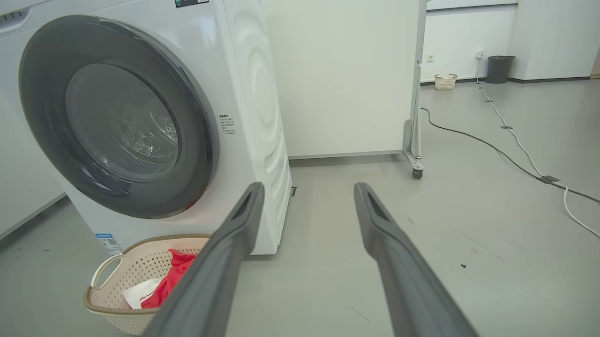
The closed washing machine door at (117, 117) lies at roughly 0.54m from the camera.
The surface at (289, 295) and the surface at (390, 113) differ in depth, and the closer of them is the surface at (289, 295).
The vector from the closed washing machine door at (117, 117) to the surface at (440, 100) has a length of 2.46m.
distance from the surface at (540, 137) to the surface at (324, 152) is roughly 1.14m
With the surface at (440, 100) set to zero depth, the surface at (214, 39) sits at -1.71m.
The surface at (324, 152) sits 1.14m from the camera.
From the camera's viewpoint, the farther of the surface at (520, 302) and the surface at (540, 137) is the surface at (540, 137).
